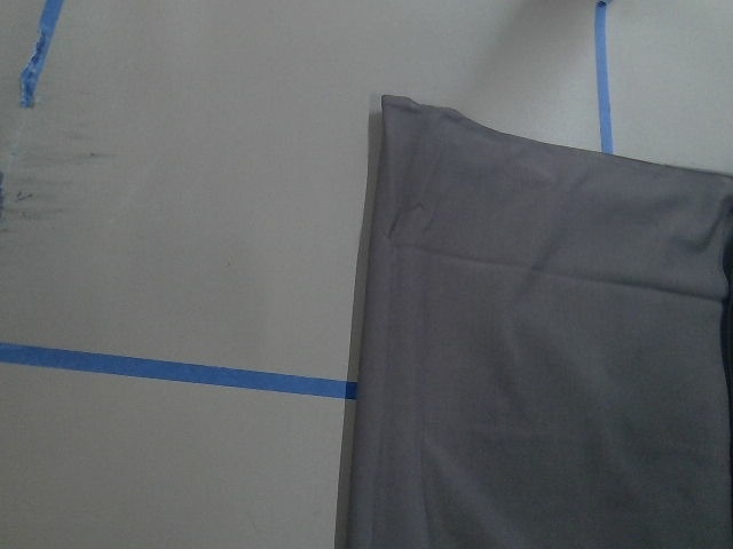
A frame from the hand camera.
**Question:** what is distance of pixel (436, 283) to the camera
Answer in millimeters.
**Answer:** 341 millimeters.

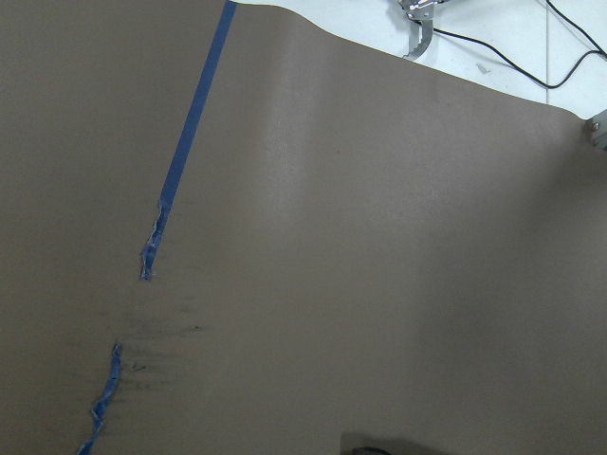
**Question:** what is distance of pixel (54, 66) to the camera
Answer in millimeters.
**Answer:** 339 millimeters.

